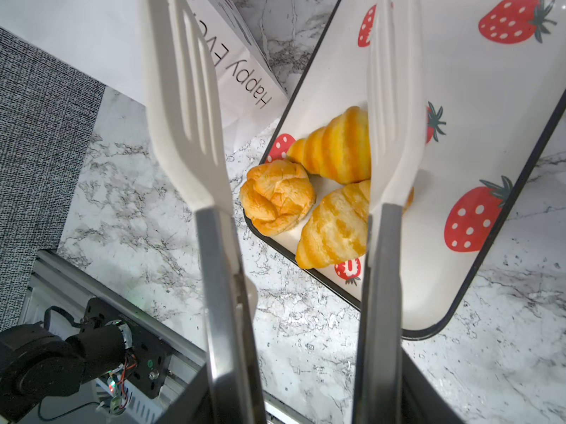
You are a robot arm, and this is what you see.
Compared with the jaws, is the tray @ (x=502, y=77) on the left or the right? -> Right
Along the line the hand is pointing, how far ahead of the fingertips does the tray lie (centimetres)? -> About 21.6 cm
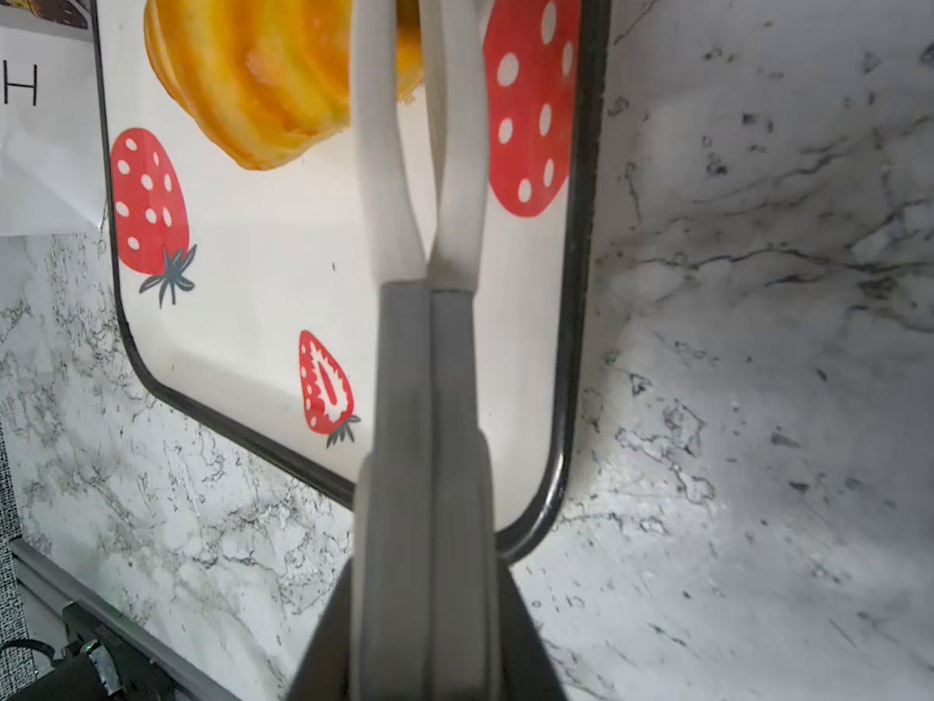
Compared with the jaws, is the strawberry-print tray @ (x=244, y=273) on the left or the right? -> Left
Along the line the hand is pointing, how far ahead of the fingertips does the strawberry-print tray lie (centimetres)? -> About 15.1 cm
